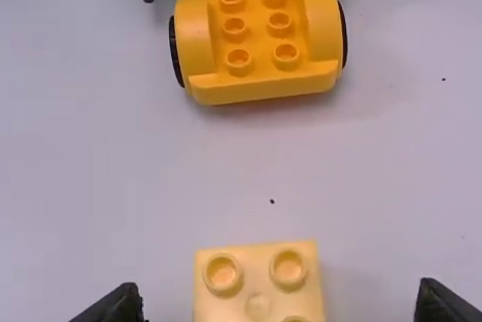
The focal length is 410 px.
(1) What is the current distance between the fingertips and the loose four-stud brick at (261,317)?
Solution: About 0.2 inches
